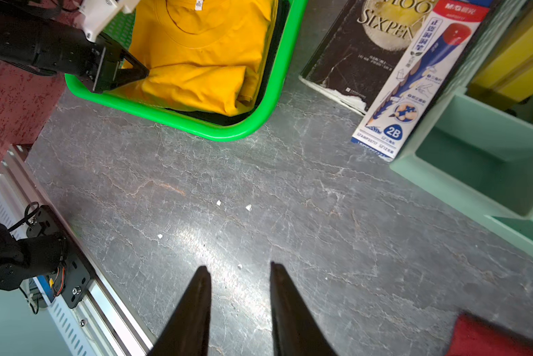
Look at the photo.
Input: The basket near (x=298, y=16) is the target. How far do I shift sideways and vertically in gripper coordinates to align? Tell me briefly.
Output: You'd move 6.8 centimetres right and 9.5 centimetres up.
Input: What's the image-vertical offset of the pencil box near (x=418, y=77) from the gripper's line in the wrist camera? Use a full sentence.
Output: To line the gripper up with the pencil box near (x=418, y=77) in its own frame, it must move 3.7 centimetres up.
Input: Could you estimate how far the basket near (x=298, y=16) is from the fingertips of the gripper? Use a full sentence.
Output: The distance from the fingertips to the basket near (x=298, y=16) is 26.5 centimetres.
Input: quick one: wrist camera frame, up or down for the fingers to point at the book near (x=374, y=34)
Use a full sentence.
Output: To point straight at the book near (x=374, y=34), the robot's hand shifts in its camera picture up.
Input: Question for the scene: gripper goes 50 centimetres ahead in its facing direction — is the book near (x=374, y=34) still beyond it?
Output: no
